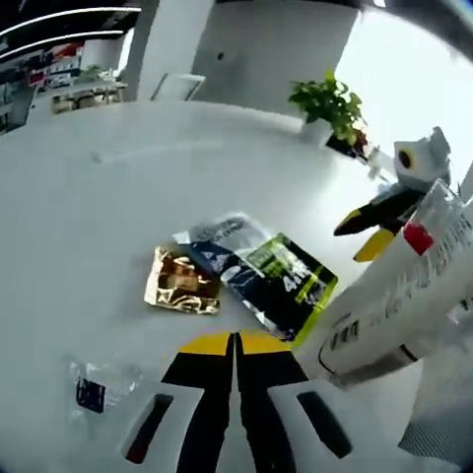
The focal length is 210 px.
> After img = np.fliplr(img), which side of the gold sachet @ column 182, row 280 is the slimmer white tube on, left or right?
left
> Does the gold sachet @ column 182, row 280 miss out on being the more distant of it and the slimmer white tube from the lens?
no
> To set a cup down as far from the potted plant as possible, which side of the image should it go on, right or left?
left
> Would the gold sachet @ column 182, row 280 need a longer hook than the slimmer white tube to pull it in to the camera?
yes
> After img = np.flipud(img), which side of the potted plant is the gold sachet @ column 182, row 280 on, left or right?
left
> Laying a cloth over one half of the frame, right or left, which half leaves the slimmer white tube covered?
right
